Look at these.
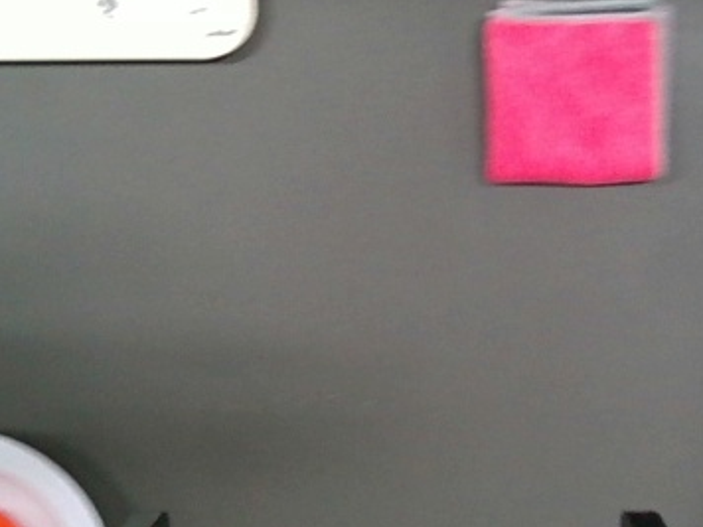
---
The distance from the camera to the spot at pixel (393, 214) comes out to 55 cm.
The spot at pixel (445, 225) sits 55 cm from the camera.
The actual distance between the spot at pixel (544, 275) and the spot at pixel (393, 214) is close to 12 cm.
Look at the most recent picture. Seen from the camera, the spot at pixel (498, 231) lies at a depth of 54 cm.
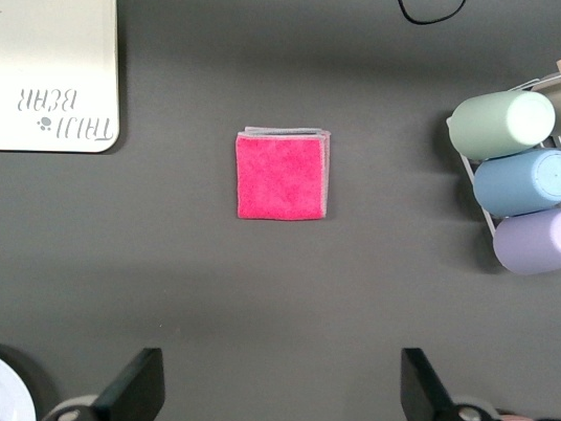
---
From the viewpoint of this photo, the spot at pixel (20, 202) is 59 cm away.
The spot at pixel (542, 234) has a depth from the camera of 41 cm.
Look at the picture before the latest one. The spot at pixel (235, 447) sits 60 cm from the camera.
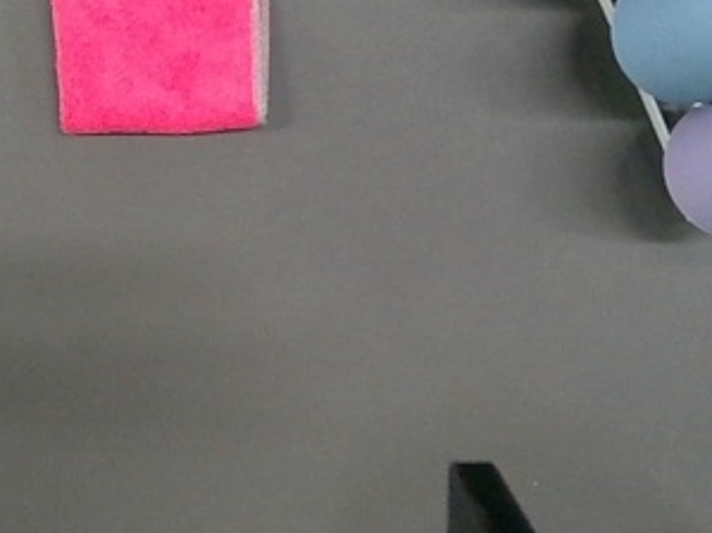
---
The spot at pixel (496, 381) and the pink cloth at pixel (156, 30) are 30 cm apart.
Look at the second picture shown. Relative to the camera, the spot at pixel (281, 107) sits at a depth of 55 cm.
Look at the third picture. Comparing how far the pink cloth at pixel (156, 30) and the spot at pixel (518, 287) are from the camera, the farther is the spot at pixel (518, 287).
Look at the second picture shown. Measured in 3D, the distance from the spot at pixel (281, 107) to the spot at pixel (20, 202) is 39 cm.
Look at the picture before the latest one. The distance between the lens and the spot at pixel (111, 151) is 57 cm.
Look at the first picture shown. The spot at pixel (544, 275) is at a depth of 54 cm.
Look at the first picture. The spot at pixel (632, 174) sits 51 cm from the camera.
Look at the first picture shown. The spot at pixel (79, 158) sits 58 cm from the camera.
